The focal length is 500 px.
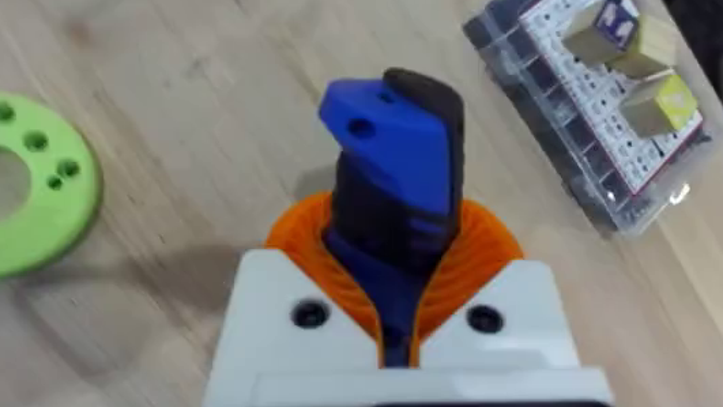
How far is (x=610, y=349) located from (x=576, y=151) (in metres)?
0.172

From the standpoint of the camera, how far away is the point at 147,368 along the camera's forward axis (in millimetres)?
280

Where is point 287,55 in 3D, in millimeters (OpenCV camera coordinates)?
(-47, -95, 316)

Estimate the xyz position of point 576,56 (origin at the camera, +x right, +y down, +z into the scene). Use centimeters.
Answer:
(15.6, -10.7, 35.2)

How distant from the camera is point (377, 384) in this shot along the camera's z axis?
105 mm

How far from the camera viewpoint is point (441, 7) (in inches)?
14.12

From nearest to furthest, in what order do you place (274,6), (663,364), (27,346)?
(27,346) → (274,6) → (663,364)

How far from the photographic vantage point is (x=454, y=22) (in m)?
0.361

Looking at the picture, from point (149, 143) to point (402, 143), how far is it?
192 mm

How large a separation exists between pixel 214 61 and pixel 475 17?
182 mm

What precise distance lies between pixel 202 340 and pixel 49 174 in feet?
0.391

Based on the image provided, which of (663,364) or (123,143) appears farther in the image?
(663,364)

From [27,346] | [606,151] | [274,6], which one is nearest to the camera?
[27,346]

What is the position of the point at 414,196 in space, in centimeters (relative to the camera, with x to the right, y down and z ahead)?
(1.6, -0.2, 15.3)

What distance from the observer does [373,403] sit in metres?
0.102

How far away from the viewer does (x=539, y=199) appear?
1.261 feet

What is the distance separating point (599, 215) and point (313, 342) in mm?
333

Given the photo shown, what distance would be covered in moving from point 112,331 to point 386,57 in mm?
235

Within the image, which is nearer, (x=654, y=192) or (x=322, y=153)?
(x=322, y=153)

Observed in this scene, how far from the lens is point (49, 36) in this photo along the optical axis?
0.885ft

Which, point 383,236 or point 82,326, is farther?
point 82,326

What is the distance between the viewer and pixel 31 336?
10.30 inches

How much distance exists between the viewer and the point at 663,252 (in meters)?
0.434
